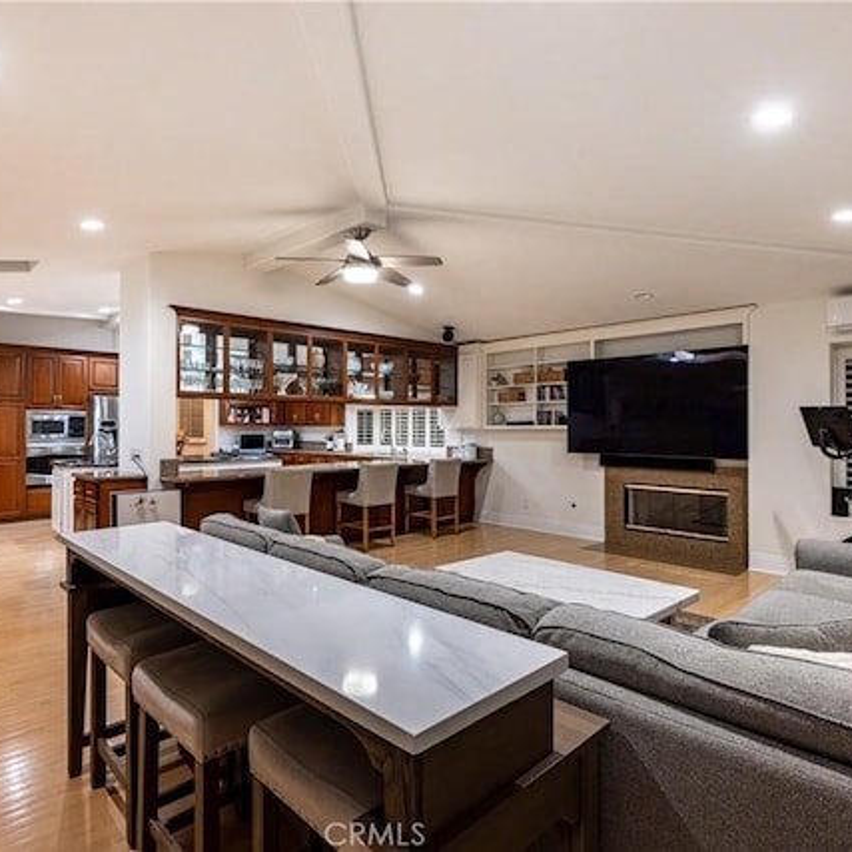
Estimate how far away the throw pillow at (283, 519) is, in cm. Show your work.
Endpoints: (257, 515), (300, 525)
Actual size ≈ 22.9 cm
Apparent size = sqrt((300 - 257)^2 + (525 - 515)^2) = 44 px
Focal length ≈ 590 px
Distance from the camera = focal length * actual size / apparent size = 590 * 22.9 / 44 = 307.1 cm
